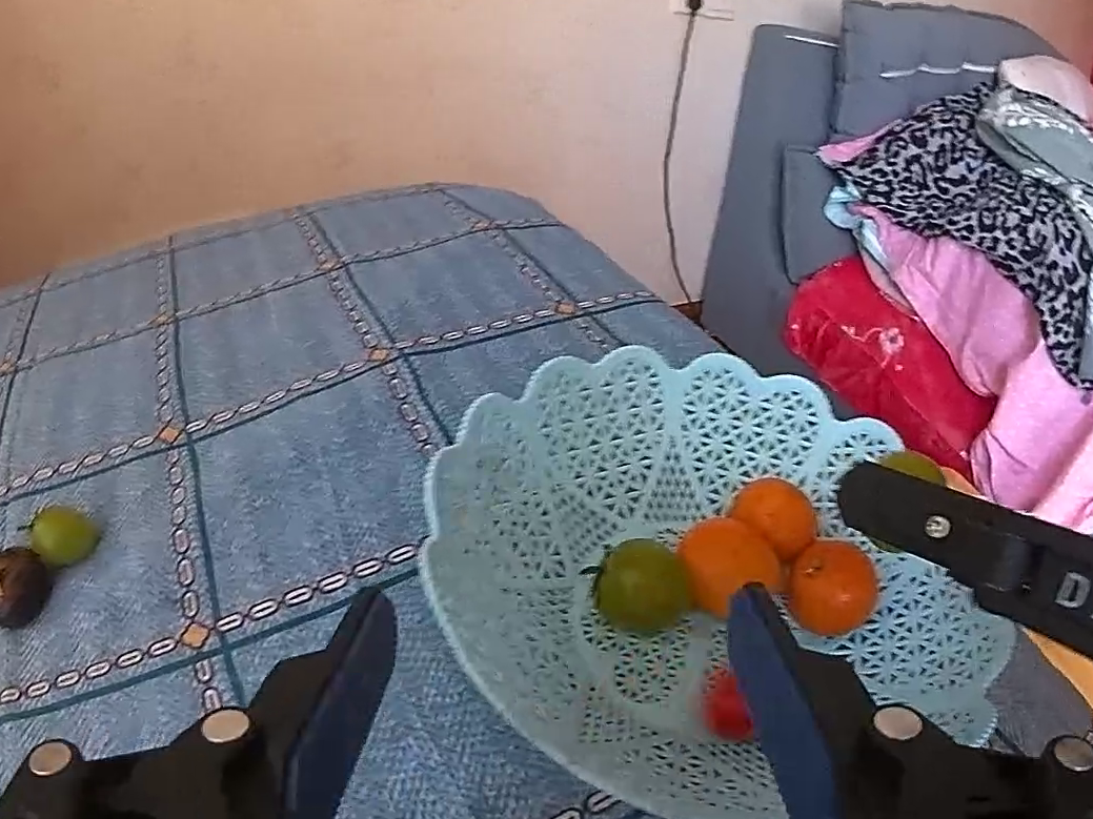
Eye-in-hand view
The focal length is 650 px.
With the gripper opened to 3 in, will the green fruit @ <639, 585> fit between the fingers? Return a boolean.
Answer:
true
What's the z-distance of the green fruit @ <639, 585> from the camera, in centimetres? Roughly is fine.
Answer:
approx. 22 cm
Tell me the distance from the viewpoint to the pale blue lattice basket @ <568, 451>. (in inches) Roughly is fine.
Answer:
approx. 11 in
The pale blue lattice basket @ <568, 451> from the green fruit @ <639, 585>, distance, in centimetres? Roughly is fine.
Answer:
approx. 8 cm
